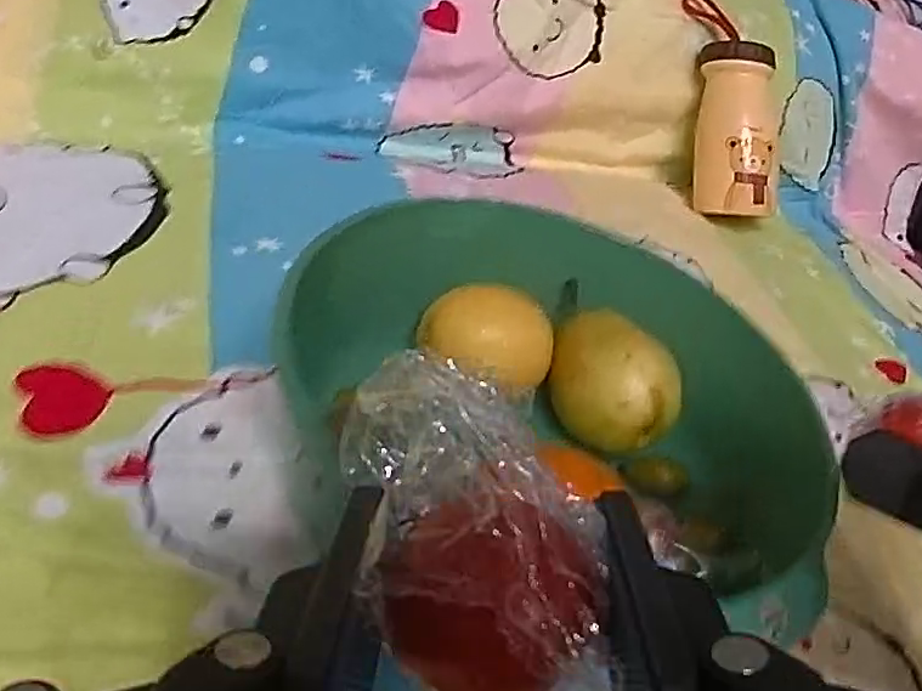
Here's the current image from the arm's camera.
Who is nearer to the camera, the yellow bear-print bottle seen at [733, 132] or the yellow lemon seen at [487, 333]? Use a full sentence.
For the yellow bear-print bottle seen at [733, 132] versus the yellow lemon seen at [487, 333], closer to the camera is the yellow lemon.
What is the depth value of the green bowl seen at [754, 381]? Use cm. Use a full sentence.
The green bowl seen at [754, 381] appears at a camera distance of 30.7 cm.
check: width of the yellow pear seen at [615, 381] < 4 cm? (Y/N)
N.
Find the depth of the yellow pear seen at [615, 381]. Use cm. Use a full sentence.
The depth of the yellow pear seen at [615, 381] is 30.6 cm.
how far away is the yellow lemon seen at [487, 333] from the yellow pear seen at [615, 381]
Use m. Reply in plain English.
Straight-line distance, the yellow pear seen at [615, 381] to the yellow lemon seen at [487, 333]: 0.057 m.
